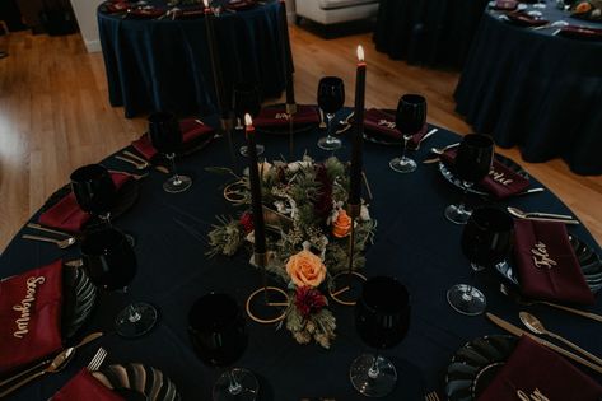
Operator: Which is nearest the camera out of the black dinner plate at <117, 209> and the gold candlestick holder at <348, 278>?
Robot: The gold candlestick holder is closer to the camera.
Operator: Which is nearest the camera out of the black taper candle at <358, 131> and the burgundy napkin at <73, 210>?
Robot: The black taper candle is closer to the camera.
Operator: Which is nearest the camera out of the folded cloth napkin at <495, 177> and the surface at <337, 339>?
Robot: The surface at <337, 339> is closer to the camera.
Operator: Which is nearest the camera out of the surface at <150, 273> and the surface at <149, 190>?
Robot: The surface at <150, 273> is closer to the camera.
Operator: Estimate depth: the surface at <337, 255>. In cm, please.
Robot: 104.0cm or so.
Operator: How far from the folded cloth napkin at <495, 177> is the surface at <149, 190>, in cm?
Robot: About 79.8cm.
